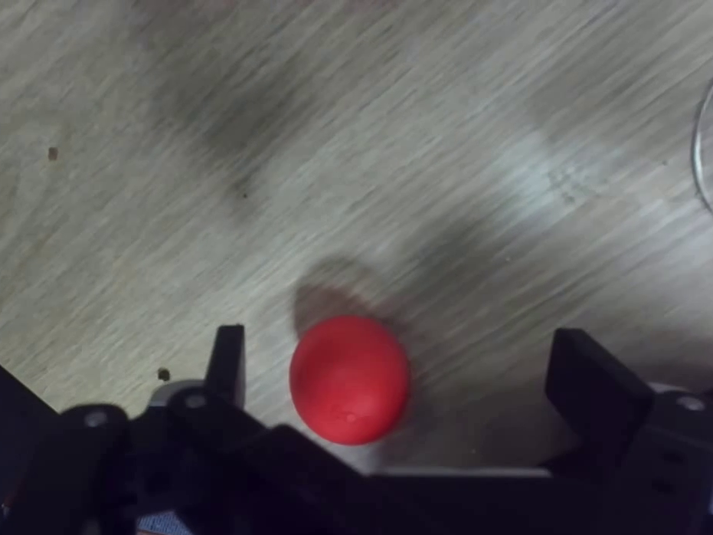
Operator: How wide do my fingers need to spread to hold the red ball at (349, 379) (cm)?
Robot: 3.8
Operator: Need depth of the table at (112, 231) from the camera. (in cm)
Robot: 19.4
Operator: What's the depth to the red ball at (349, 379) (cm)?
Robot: 16.8
